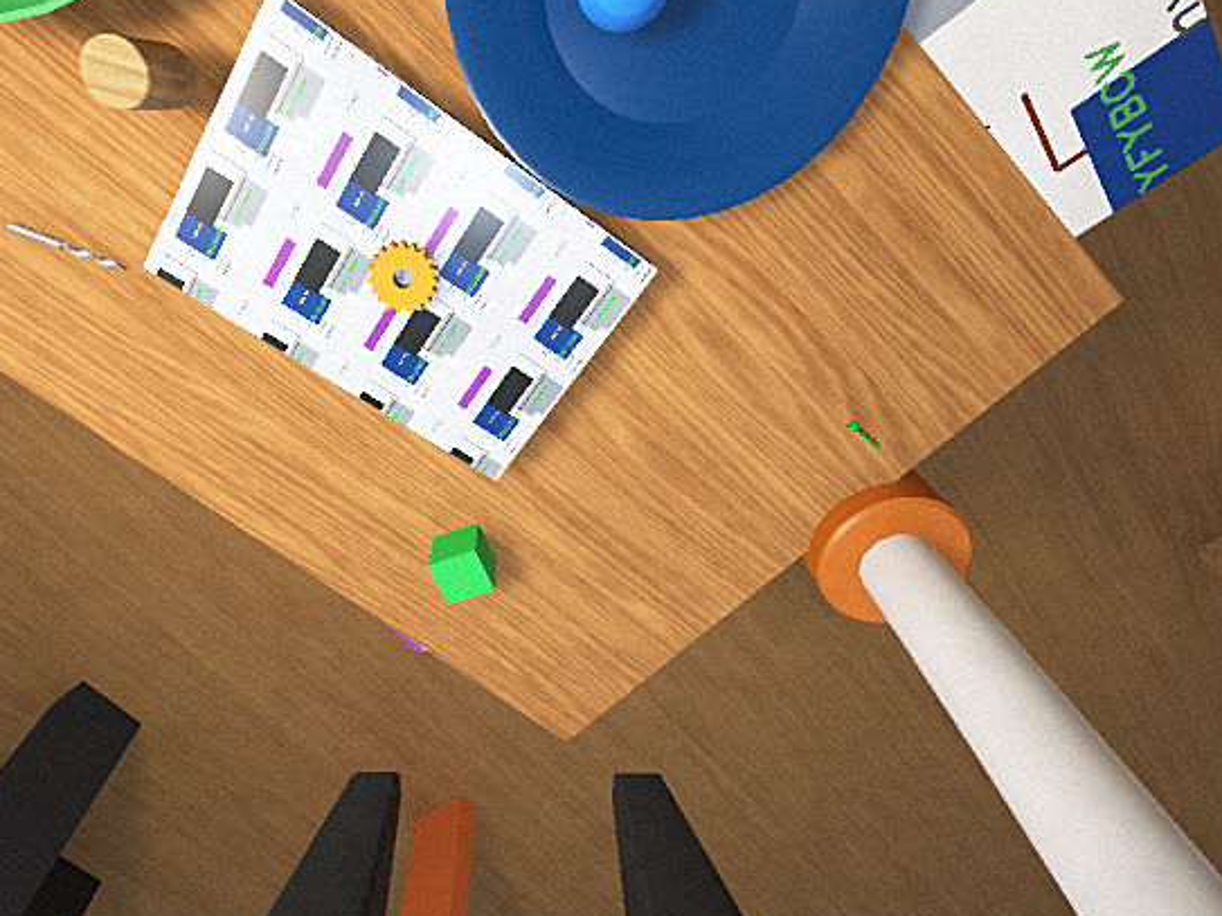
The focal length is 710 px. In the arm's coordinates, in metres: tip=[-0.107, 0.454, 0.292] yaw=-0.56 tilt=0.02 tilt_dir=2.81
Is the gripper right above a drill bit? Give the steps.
Drill bit: pixel (61, 246)
Spot straight below the gripper: (524, 311)
Error right in the picture ≈ -0.237 m
Error up in the picture ≈ 0.025 m
Picture right, in the arm's axes = (cos(yaw), sin(yaw)) = (cos(-0.56), sin(-0.56)) = (0.847, -0.531)
Picture up, in the arm's axes = (-sin(yaw), cos(yaw)) = (0.531, 0.847)
Move = error right × picture right + error up × picture up = -0.237 × (0.847, -0.531) + 0.025 × (0.531, 0.847) = (-0.187, 0.147) m
Goal = tip + move = (-0.107, 0.454) + (-0.187, 0.147) = (-0.294, 0.601) m
Distance to move = √((-0.187)² + 0.147²) = 0.238 m
Lined up (within 0.02 m)? 0.238 ≥ 0.02, so no
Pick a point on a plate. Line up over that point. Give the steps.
Plate: pixel (710, 64)
Spot straight below the gripper: (524, 311)
Error right in the picture ≈ 0.083 m
Error up in the picture ≈ 0.111 m
Picture right, in the arm's axes = (cos(yaw), sin(yaw)) = (cos(-0.56), sin(-0.56)) = (0.847, -0.531)
Picture up, in the arm's axes = (-sin(yaw), cos(yaw)) = (0.531, 0.847)
Move = error right × picture right + error up × picture up = 0.083 × (0.847, -0.531) + 0.111 × (0.531, 0.847) = (0.129, 0.050) m
Goal = tip + move = (-0.107, 0.454) + (0.129, 0.050) = (0.022, 0.504) m
Distance to move = √(0.129² + 0.050²) = 0.138 m
Already lined up (within 0.02 m)? 0.138 ≥ 0.02, so no
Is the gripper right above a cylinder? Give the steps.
Cylinder: pixel (138, 73)
Spot straight below the gripper: (524, 311)
Error right in the picture ≈ -0.159 m
Error up in the picture ≈ 0.103 m
Picture right, in the arm's axes = (cos(yaw), sin(yaw)) = (cos(-0.56), sin(-0.56)) = (0.847, -0.531)
Picture up, in the arm's axes = (-sin(yaw), cos(yaw)) = (0.531, 0.847)
Move = error right × picture right + error up × picture up = -0.159 × (0.847, -0.531) + 0.103 × (0.531, 0.847) = (-0.080, 0.172) m
Goal = tip + move = (-0.107, 0.454) + (-0.080, 0.172) = (-0.187, 0.626) m
Distance to move = √((-0.080)² + 0.172²) = 0.190 m
Lined up (within 0.02 m)? 0.190 ≥ 0.02, so no
